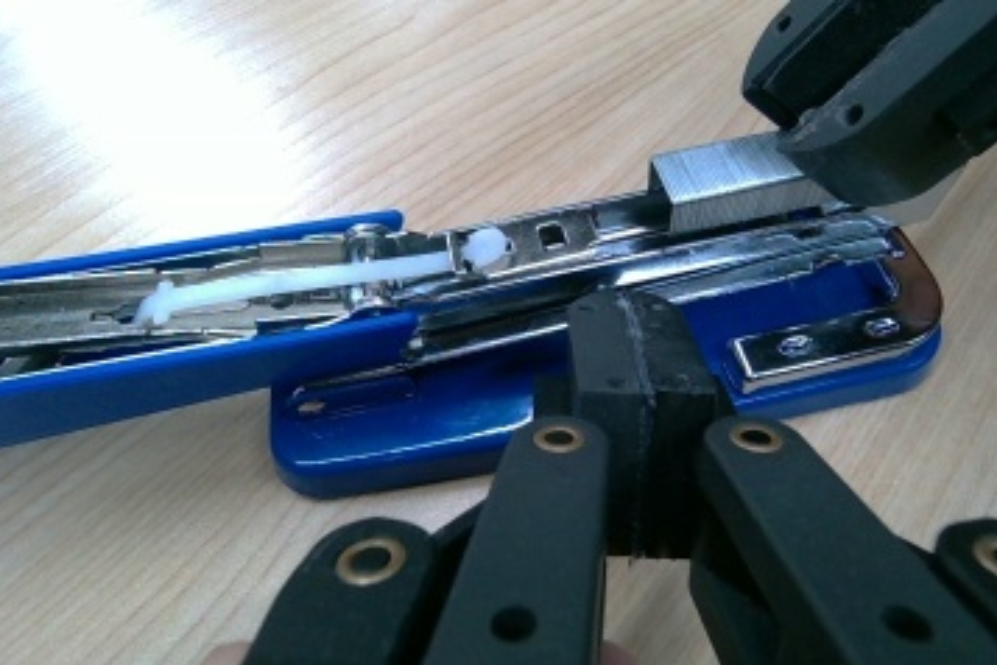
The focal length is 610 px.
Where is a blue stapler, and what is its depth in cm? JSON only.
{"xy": [395, 328], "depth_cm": 9.4}
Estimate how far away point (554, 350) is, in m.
0.11
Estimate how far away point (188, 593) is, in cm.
10.2
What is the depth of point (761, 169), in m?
0.10
